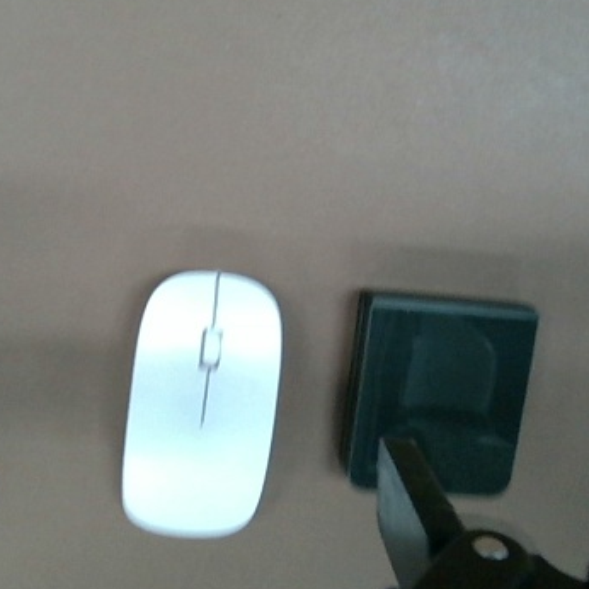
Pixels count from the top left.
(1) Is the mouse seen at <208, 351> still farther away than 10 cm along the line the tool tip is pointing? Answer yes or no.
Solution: No.
